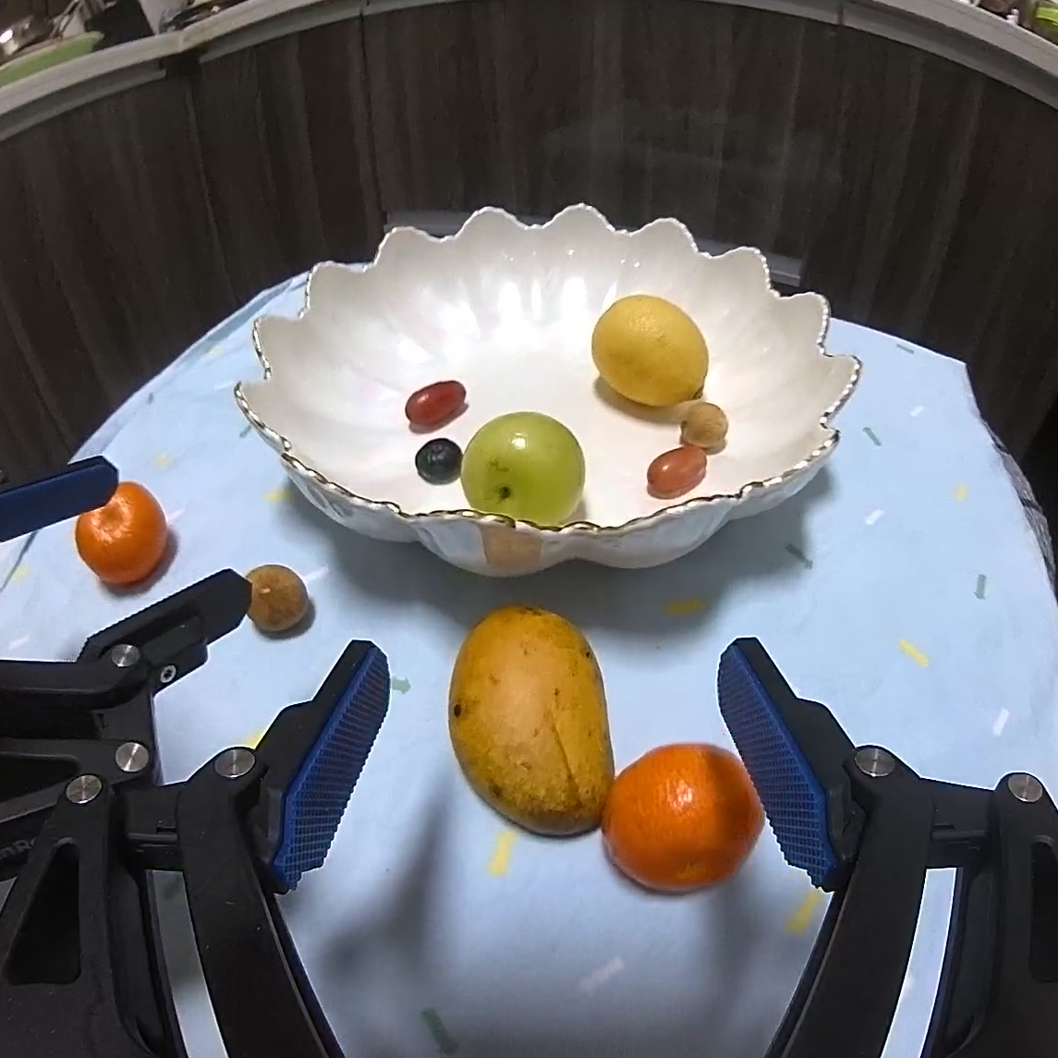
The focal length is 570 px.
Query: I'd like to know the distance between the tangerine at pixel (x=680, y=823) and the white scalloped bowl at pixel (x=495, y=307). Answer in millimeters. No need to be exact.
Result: 311
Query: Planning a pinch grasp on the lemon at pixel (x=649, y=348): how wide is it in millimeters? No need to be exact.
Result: 59
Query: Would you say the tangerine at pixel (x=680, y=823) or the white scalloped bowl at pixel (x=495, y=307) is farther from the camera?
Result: white scalloped bowl
